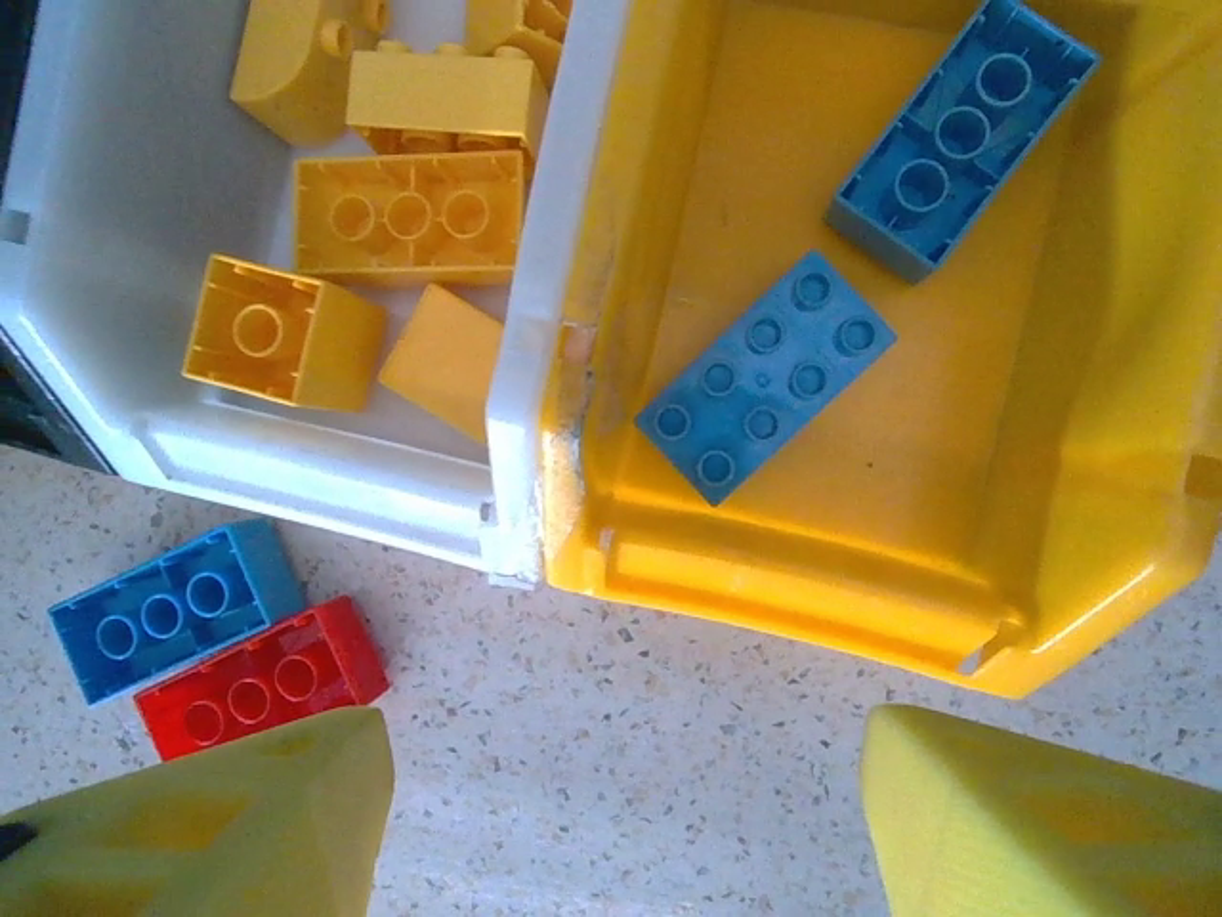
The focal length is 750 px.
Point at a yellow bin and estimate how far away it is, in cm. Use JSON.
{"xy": [1007, 491], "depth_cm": 18.8}
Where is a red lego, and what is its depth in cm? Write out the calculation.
Position in the image: (316, 663)
Opposite edges: (150, 729), (371, 643)
Span in pixels = sqrt((371 - 150)^2 + (729 - 643)^2) = 237 px
True span ≈ 6.6 cm
Distance from the camera = focal length * true span / span in pixels = 750 * 6.6 / 237 = 20.9 cm
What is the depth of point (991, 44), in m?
0.183
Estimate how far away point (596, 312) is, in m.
0.141
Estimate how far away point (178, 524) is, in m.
0.236
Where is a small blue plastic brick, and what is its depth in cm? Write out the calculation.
Position in the image: (812, 335)
Opposite edges: (675, 464), (856, 292)
Span in pixels = sqrt((856 - 675)^2 + (464 - 292)^2) = 250 px
True span ≈ 6.3 cm
Distance from the camera = focal length * true span / span in pixels = 750 * 6.3 / 250 = 18.9 cm
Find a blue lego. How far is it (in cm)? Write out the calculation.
Position in the image: (222, 587)
Opposite edges: (69, 659), (285, 558)
Span in pixels = sqrt((285 - 69)^2 + (659 - 558)^2) = 238 px
True span ≈ 6.8 cm
Distance from the camera = focal length * true span / span in pixels = 750 * 6.8 / 238 = 21.4 cm
